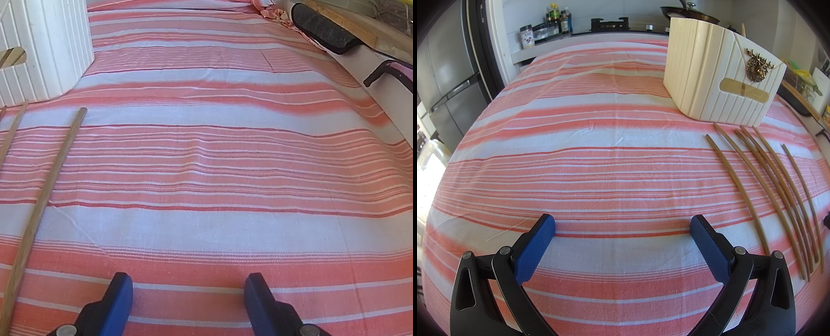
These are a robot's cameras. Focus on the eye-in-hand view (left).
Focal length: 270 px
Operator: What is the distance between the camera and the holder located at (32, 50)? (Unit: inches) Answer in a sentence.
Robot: Seen from the camera, the holder located at (32, 50) lies at a depth of 8.1 in.
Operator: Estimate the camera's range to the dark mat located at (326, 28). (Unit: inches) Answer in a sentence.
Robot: The estimated depth of the dark mat located at (326, 28) from the camera is 13.9 in.
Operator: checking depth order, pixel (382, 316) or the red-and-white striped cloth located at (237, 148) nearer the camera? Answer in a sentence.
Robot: Of pixel (382, 316) and the red-and-white striped cloth located at (237, 148), the shallower in depth is pixel (382, 316).
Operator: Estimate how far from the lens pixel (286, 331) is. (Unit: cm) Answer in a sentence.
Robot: In this image, the depth of pixel (286, 331) is roughly 7.1 cm.
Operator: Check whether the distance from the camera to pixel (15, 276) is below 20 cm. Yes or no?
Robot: Yes
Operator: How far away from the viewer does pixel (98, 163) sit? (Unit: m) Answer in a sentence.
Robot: In this image, the depth of pixel (98, 163) is roughly 0.176 m.
